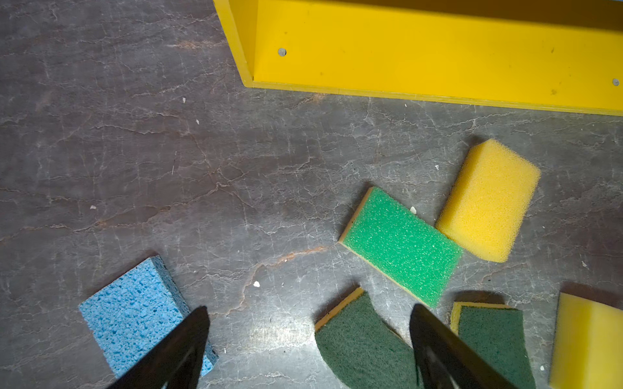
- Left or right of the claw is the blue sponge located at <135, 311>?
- Left
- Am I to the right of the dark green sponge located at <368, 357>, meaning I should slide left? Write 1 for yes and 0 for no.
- 0
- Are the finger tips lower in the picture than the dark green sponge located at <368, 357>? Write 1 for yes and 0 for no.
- 0
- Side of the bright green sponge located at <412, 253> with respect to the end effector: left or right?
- Right
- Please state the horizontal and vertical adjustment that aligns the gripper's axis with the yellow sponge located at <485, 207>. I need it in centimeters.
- Right: 18.9 cm / down: 3.1 cm
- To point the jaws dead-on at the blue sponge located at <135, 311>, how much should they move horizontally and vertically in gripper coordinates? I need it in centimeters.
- Left: 16.7 cm / down: 10.1 cm
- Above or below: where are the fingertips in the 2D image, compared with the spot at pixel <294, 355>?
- Above
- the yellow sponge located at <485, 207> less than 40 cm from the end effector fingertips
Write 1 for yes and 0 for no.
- 1
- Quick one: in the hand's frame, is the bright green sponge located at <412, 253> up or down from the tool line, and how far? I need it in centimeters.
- Down: 6.7 cm
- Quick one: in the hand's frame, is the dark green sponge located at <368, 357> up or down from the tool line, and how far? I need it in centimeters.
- Down: 13.9 cm
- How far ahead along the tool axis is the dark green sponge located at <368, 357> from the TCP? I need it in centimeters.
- 5.9 cm
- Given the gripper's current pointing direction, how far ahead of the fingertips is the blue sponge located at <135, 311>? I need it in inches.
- 3.0 in
